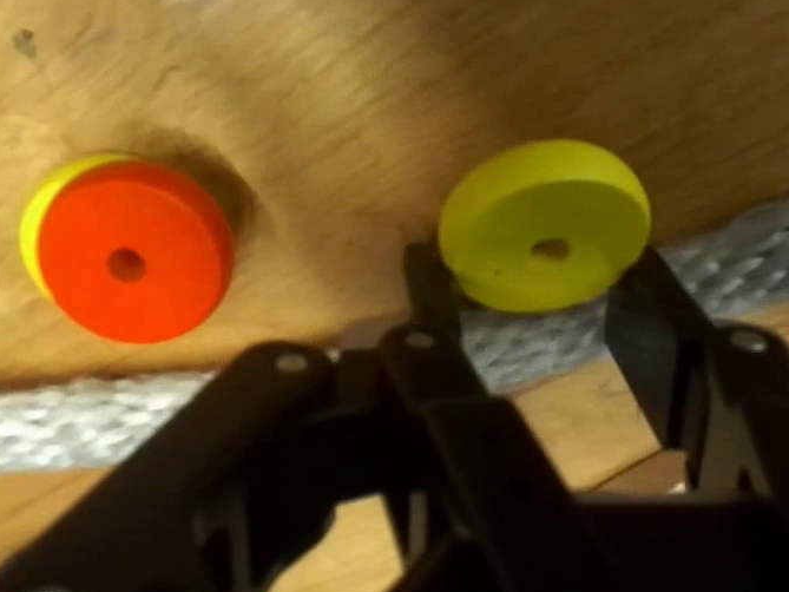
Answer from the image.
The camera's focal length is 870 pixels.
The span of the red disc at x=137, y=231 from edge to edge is 4.2 cm.
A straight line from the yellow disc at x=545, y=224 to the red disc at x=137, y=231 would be 7.4 cm long.
